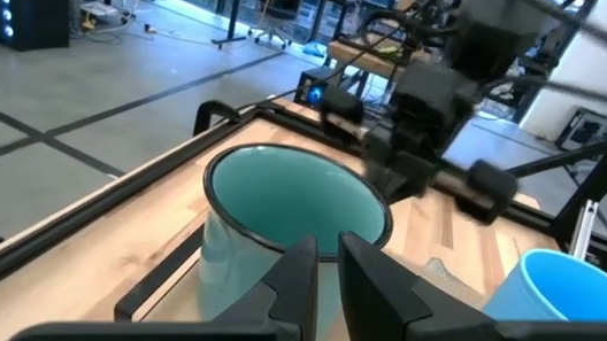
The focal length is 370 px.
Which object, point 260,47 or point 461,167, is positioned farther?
point 260,47

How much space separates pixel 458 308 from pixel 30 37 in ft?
12.423

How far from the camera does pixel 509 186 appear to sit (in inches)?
11.51

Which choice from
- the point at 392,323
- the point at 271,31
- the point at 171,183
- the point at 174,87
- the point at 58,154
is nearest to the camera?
the point at 392,323

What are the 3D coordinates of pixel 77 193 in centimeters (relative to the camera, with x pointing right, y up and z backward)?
(-107.9, -10.9, -173.0)

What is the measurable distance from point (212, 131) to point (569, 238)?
77.5 centimetres

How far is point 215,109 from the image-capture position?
0.814 m

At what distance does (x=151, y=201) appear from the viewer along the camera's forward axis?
540mm

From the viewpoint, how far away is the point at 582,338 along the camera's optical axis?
0.116 feet

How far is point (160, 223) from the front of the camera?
0.508m

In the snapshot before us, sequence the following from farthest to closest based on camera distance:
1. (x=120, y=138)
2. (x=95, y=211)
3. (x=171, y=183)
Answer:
(x=120, y=138) → (x=171, y=183) → (x=95, y=211)

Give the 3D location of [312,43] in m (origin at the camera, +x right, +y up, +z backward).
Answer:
(0.107, 1.672, -4.955)

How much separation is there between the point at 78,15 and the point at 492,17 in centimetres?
416.4

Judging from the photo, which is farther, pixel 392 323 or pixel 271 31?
pixel 271 31

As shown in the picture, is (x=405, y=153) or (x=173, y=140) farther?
(x=173, y=140)

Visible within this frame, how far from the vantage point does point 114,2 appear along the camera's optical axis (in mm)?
4639

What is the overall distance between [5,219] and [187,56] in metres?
2.814

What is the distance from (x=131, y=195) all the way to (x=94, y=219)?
0.070m

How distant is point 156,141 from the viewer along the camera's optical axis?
2.338 meters

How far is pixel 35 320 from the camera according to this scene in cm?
34.1

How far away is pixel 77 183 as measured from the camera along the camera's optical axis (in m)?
1.794

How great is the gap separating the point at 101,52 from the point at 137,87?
79.4cm

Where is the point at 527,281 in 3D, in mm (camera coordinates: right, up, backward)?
(132, -66, -221)
